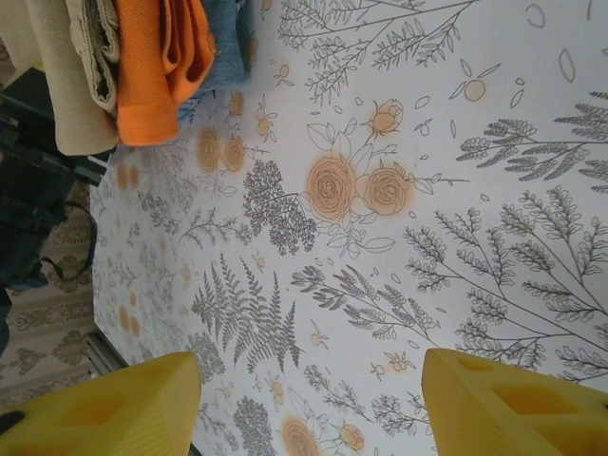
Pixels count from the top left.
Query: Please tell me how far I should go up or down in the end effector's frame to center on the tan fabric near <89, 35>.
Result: Up: 0.082 m
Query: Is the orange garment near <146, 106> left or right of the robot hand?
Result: Left!
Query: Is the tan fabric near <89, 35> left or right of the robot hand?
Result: Left!
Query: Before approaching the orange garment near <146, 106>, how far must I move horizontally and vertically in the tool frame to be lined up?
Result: Left: 0.093 m and up: 0.045 m
